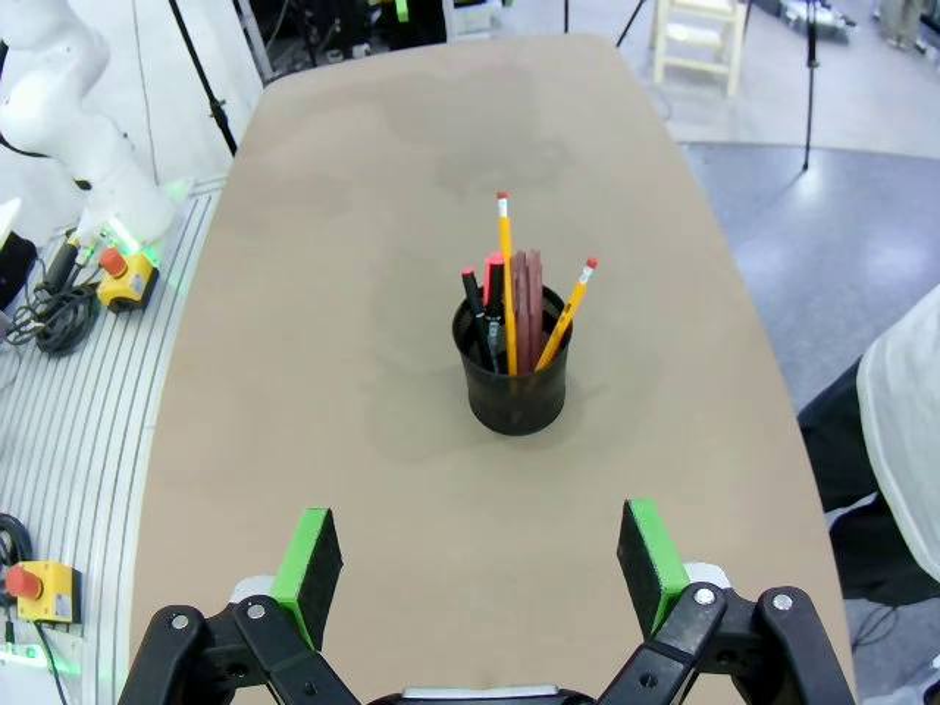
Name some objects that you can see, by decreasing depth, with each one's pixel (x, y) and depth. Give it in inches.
1. black tripod: [218, 112], 38.5 in
2. black pen cup: [522, 404], 15.3 in
3. black pen: [494, 306], 15.2 in
4. black pen: [475, 304], 15.0 in
5. yellow pencil: [507, 251], 14.2 in
6. yellow pencil: [569, 312], 13.8 in

